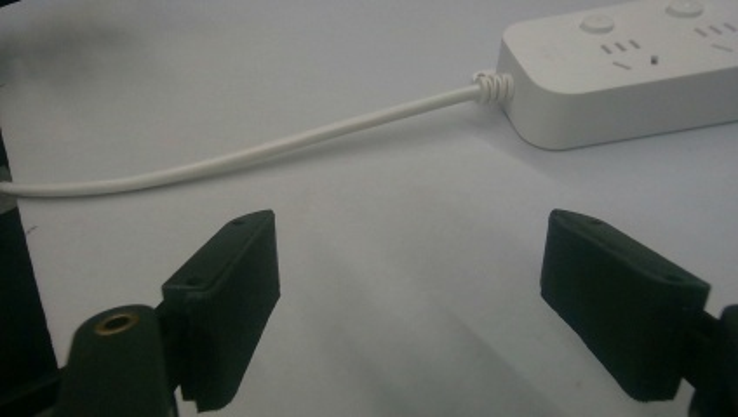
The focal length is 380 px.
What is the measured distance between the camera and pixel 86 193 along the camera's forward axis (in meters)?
0.192

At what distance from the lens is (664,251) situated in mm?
136

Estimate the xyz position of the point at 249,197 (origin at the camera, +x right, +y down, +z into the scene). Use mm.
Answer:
(-56, -5, 179)

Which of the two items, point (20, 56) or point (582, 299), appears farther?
point (20, 56)

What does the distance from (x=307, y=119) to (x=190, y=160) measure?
0.067 meters

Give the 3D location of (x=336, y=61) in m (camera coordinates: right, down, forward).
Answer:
(-0.021, -0.096, 0.248)

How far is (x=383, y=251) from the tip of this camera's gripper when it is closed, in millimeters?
40

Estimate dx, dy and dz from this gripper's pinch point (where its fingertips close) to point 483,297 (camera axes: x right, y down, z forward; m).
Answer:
(0.032, 0.025, 0.021)

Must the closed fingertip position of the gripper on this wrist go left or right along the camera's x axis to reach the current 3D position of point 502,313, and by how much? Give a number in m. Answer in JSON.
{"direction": "right", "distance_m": 0.037}

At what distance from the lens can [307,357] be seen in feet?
0.418

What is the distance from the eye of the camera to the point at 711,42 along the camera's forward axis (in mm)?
156

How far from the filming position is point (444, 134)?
0.190 meters

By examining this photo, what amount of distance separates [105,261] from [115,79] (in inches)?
6.94

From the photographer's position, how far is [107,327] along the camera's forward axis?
0.199 ft

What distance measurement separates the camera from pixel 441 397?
0.115m

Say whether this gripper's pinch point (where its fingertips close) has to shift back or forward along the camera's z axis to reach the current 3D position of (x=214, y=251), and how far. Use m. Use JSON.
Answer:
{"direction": "back", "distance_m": 0.038}

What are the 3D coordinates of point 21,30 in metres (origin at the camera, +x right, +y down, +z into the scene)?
(-0.330, -0.169, 0.359)

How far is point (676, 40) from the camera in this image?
6.30 inches

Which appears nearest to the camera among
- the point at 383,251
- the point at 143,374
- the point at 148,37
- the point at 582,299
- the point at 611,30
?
the point at 143,374

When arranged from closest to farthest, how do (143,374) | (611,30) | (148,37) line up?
(143,374) < (611,30) < (148,37)

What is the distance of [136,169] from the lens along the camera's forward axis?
0.671 feet

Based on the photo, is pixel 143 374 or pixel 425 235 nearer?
pixel 143 374

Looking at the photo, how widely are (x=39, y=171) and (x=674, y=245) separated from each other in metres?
0.311

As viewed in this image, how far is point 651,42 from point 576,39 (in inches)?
1.15

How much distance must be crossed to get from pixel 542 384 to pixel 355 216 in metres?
0.092

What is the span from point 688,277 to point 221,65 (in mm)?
282

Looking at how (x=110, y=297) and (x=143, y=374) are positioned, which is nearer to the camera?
(x=143, y=374)
